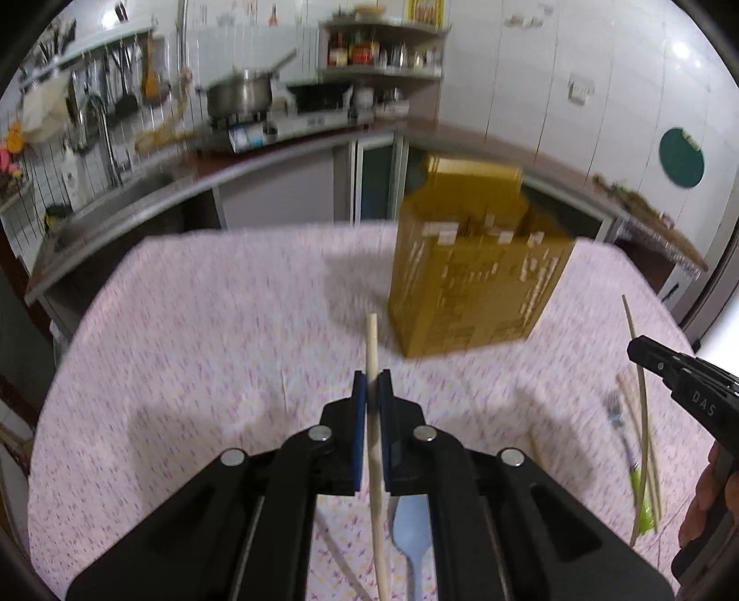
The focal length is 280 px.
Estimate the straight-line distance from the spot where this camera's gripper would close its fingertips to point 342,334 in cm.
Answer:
15.4

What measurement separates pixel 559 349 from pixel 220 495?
34.6cm

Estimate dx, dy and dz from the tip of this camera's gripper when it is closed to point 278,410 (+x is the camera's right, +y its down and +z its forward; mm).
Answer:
(-77, 55, 89)

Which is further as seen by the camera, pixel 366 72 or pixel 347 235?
pixel 366 72

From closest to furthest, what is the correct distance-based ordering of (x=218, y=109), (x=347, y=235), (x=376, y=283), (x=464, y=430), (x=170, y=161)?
(x=464, y=430) < (x=376, y=283) < (x=347, y=235) < (x=218, y=109) < (x=170, y=161)

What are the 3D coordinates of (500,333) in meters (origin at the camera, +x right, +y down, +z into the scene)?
(0.133, 0.030, 0.268)

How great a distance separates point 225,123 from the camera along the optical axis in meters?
0.76

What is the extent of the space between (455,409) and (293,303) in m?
0.20

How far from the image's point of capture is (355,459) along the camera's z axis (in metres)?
0.07

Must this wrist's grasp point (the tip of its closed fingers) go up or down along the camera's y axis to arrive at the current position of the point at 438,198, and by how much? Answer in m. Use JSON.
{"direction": "up", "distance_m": 0.129}

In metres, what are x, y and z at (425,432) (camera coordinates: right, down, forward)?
(0.016, 0.036, 0.073)

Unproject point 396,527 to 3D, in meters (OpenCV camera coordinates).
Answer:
(0.018, 0.157, 0.155)

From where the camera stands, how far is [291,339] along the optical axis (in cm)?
27.1

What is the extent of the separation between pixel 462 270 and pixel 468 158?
1.10m

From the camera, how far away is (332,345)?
0.27m

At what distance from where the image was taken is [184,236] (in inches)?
15.69

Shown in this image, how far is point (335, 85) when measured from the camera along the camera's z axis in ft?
3.10

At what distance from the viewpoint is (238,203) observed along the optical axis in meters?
0.80

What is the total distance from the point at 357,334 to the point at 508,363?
0.16 metres

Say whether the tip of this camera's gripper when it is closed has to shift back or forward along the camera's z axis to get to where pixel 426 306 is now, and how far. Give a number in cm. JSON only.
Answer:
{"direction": "forward", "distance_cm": 8.9}

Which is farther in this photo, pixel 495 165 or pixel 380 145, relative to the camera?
pixel 380 145

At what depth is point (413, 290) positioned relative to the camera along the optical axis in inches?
9.00

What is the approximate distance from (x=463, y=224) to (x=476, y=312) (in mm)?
88

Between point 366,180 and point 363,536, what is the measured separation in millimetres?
1282

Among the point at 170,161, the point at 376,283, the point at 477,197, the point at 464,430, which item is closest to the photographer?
the point at 464,430

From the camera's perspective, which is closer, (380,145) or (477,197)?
(477,197)

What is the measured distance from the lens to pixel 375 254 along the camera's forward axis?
1.251ft
